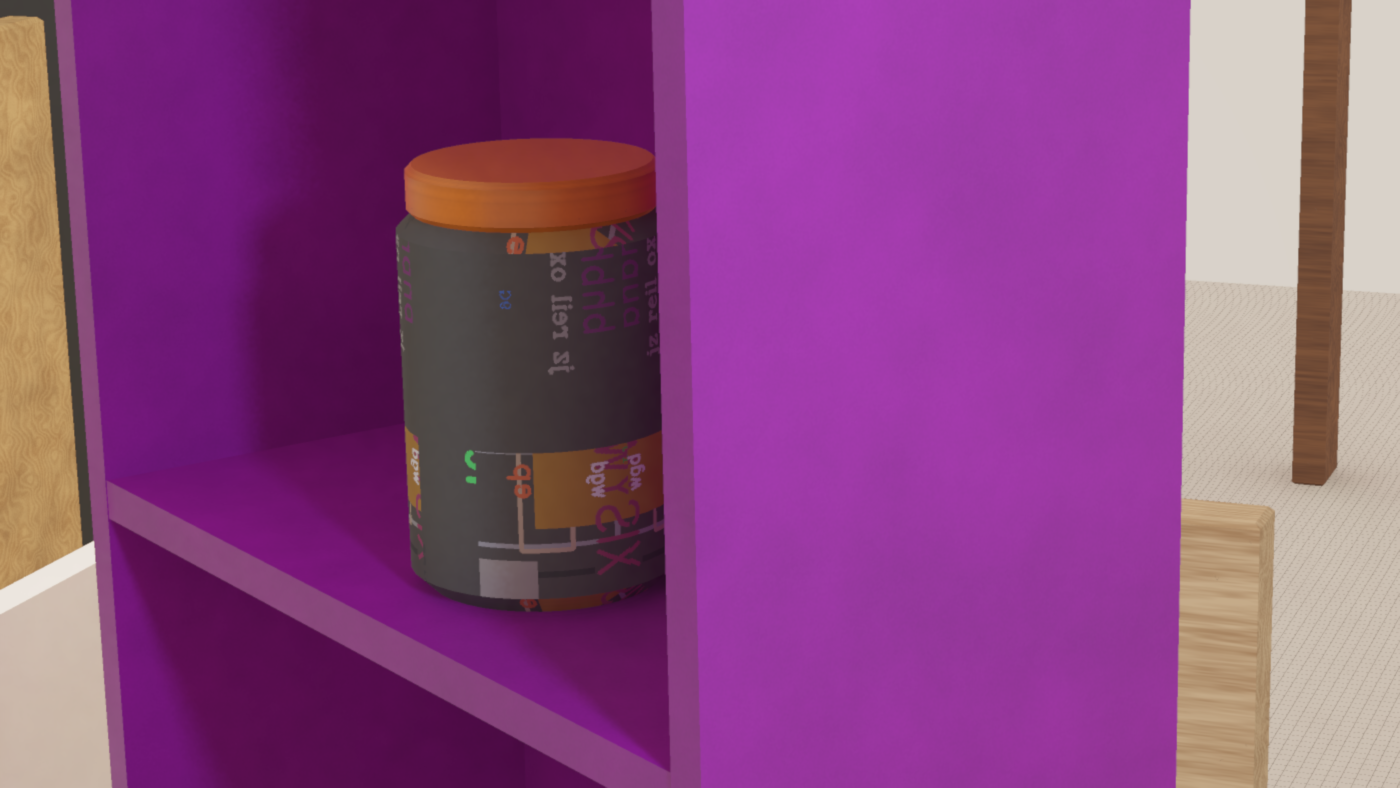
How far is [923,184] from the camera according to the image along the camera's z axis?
2.655ft

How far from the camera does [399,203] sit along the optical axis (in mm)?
1141

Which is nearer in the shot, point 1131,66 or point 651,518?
point 1131,66

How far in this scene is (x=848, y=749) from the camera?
833mm

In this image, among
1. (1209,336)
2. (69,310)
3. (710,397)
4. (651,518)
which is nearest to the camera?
(710,397)

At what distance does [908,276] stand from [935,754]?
5.28 inches

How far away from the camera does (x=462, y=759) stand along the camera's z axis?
3.956 feet

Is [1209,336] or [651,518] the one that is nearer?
[651,518]

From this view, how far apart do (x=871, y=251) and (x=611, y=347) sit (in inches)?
5.68

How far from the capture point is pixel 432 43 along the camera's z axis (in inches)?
44.71

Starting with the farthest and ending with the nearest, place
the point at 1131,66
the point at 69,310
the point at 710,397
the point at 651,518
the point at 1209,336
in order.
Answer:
the point at 1209,336
the point at 69,310
the point at 651,518
the point at 1131,66
the point at 710,397

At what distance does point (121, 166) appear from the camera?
3.527 feet

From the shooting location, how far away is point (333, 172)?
3.684 feet

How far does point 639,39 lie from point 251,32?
137mm

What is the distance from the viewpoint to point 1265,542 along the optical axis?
2.12 metres

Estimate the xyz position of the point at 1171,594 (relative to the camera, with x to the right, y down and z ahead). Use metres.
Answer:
(0.134, 0.057, 0.891)

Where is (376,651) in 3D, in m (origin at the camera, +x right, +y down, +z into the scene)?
(-0.097, 0.078, 0.946)

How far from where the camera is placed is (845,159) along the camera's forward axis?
79.3cm

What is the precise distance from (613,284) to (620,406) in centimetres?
3.7

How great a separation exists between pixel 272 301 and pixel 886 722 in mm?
366

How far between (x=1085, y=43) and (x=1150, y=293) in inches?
2.98

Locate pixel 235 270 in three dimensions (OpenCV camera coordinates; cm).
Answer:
(-16.4, -4.4, 110.8)

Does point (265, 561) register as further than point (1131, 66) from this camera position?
Yes
